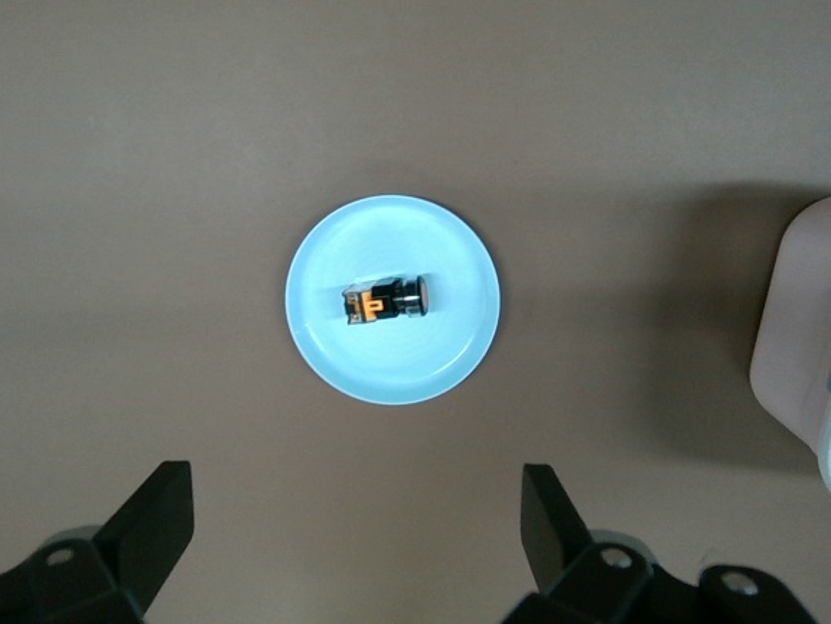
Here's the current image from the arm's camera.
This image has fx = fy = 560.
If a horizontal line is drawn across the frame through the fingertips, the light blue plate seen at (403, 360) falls above it.
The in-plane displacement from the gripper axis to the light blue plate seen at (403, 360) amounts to 1.9 centimeters to the right and 3.7 centimeters down.
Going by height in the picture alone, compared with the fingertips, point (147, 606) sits lower.
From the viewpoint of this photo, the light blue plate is 50.7 centimeters away.
